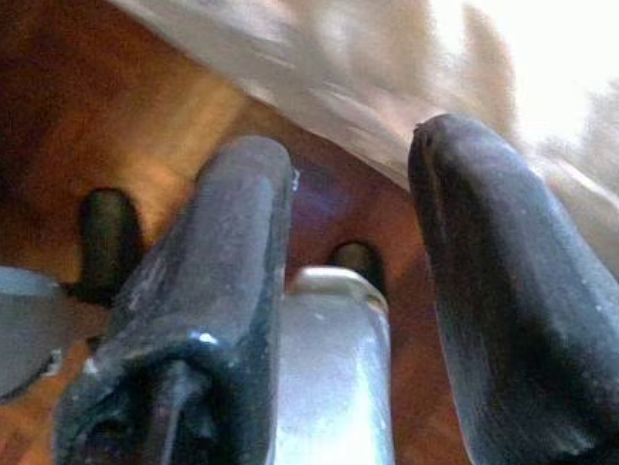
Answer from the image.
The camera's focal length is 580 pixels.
How far into the scene is the spot at 427,0, counting from the camera? Use cm. Tell me briefly.
22.4 cm.
How far into the scene is the spot at 101,193, counting from the camera? Use cm. Tell me briefly.
69.6 cm.
How far into the scene is the spot at 231,155, counting from the camera? Use cm. Tell me briefly.
8.3 cm.
How far into the scene is the spot at 493,220, counting from the camera? Use cm. Tell me briefly.
6.6 cm.
How far into the scene is the spot at 384,248, counting from the camera? Use cm. Tell me briefly.
65.5 cm.
